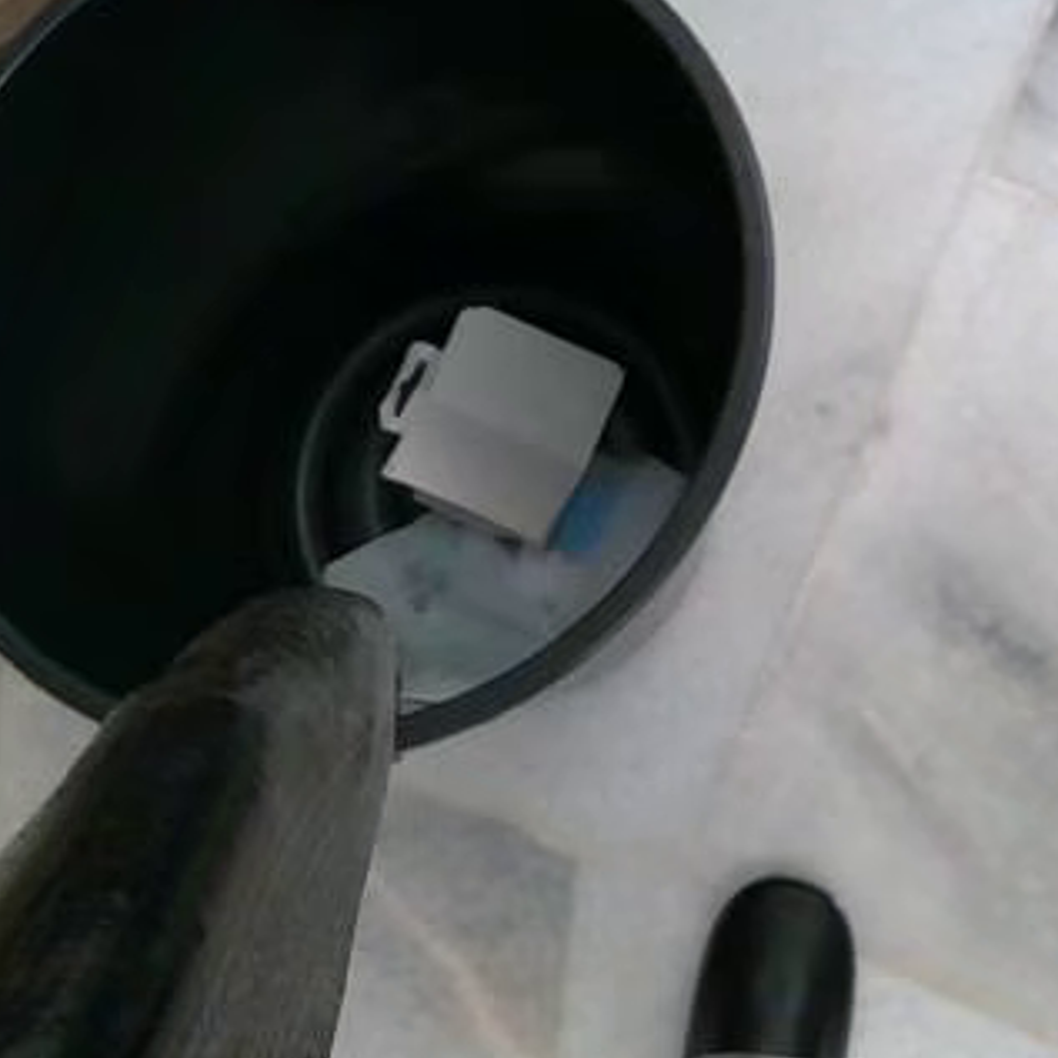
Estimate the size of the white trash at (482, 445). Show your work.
True span ≈ 10.2 cm
Edge pixels: (452, 512), (536, 327)
Span in the image = √((536 - 452)² + (512 - 327)²) = 203 px
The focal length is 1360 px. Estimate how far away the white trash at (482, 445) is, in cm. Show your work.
Depth = focal length · true span / span in the image = 1360 · 10.2 / 203 = 68.3 cm
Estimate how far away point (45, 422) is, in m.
0.500
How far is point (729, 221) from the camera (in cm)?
41.8
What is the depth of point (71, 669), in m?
0.430
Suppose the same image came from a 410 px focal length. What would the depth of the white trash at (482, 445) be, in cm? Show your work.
Depth = focal length · true span / span in the image = 410 · 10.2 / 203 = 20.6 cm
